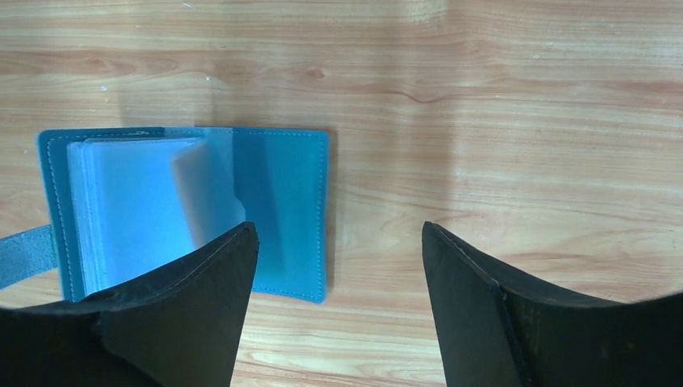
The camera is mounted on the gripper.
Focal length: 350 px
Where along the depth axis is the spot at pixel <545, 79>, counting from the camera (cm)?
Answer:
17.5
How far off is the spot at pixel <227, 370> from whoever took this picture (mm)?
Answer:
112
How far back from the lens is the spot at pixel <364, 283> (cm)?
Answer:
21.4
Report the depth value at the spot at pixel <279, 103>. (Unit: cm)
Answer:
19.7
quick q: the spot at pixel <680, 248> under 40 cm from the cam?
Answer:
Yes.
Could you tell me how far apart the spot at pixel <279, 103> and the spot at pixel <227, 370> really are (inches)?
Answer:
5.4
